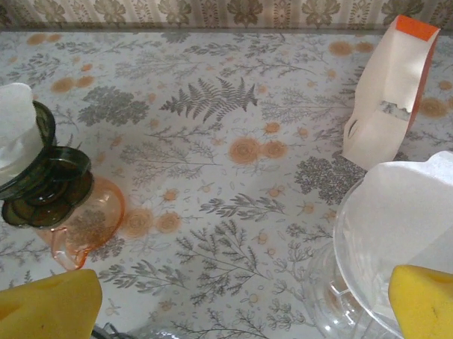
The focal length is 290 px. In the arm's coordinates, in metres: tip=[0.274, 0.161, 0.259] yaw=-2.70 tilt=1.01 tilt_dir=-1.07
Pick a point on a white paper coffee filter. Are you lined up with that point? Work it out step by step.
White paper coffee filter: at (418, 207)
Spot straight below the gripper: (269, 332)
Error right in the image ≈ 0.105 m
Error up in the image ≈ 0.058 m
Image right, in the arm's axes = (cos(yaw), sin(yaw)) = (cos(-2.70), sin(-2.70)) = (-0.904, -0.427)
Image up, in the arm's axes = (-sin(yaw), cos(yaw)) = (0.427, -0.904)
Move = error right · image right + error up · image up = 0.105 · (-0.904, -0.427) + 0.058 · (0.427, -0.904) = (-0.070, -0.097) m
New position = tip + move = (0.274, 0.161) + (-0.070, -0.097) = (0.204, 0.064) m
Length of the move = √((-0.070)² + (-0.097)²) = 0.120 m
Lined up (within 0.02 m)? 0.120 ≥ 0.02, so no
